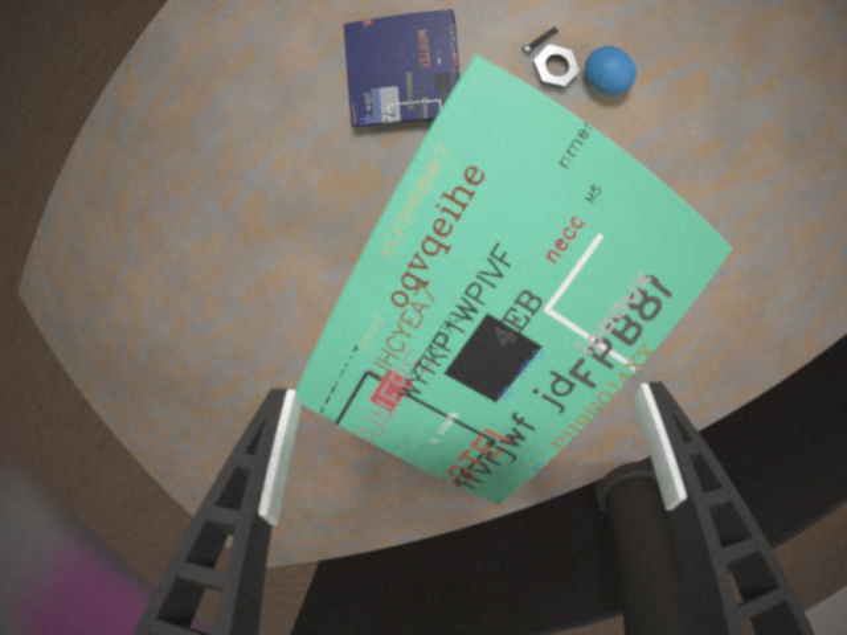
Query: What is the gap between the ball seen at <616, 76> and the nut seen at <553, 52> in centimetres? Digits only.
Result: 0.5
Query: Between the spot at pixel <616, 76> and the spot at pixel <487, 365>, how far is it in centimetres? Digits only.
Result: 25.5
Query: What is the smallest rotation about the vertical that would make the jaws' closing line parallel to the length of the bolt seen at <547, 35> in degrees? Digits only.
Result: 40
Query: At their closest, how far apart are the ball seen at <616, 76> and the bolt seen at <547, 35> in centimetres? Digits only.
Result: 3.3
